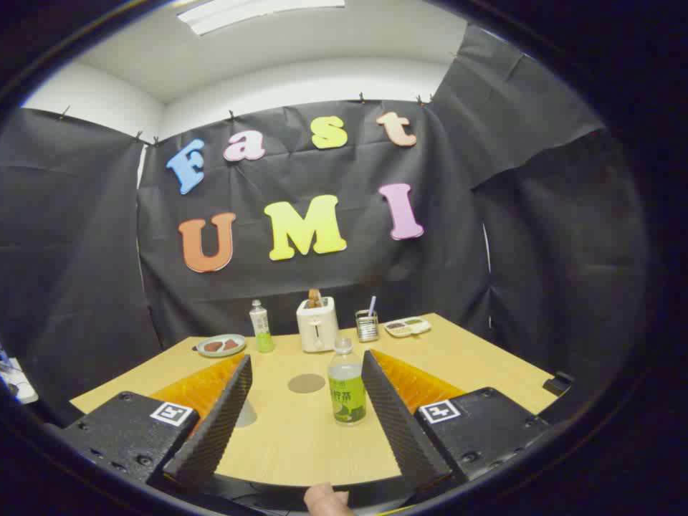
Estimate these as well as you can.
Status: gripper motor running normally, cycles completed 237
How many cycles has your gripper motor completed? My gripper motor has completed 237 cycles.
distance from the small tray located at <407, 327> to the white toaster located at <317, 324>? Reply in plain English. The 3D distance between the small tray located at <407, 327> and the white toaster located at <317, 324> comes to 0.327 metres.
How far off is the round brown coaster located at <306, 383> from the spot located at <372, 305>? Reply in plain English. A straight line from the spot located at <372, 305> to the round brown coaster located at <306, 383> would be 0.424 metres long.
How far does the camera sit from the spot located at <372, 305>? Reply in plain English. From the lens, the spot located at <372, 305> is about 0.829 metres away.
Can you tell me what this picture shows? A gripper is open over a light wooden table holding bottles, a toaster and a few other items, with big colourful letters hung on a black backdrop behind.
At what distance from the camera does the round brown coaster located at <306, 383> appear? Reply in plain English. From the viewpoint of this photo, the round brown coaster located at <306, 383> is 0.479 metres away.
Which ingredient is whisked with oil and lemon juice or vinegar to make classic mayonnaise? Egg yolk
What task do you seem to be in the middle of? I seem to be reaching my gripper toward a bottle on the table to pick it up.
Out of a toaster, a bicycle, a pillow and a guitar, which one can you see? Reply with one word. Toaster
